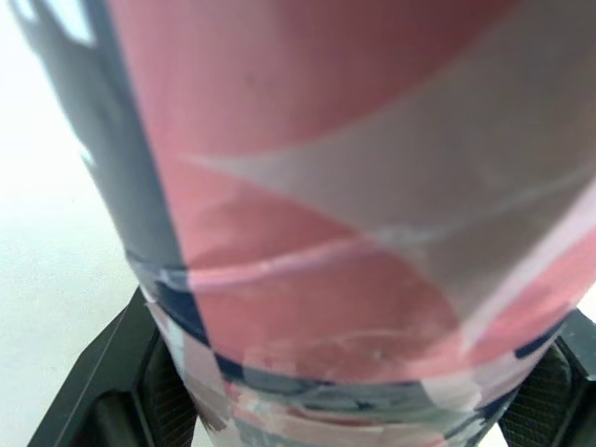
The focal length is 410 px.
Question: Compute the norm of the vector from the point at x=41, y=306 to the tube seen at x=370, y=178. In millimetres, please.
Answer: About 119 mm.

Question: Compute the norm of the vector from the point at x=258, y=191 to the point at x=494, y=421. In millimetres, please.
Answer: About 59 mm.

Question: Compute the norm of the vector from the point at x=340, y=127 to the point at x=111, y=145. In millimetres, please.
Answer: About 27 mm.

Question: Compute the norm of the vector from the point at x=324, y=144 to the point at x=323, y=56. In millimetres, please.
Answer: About 8 mm.

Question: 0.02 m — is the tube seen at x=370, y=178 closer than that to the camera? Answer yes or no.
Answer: no

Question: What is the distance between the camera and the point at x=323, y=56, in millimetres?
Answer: 38 mm or so.

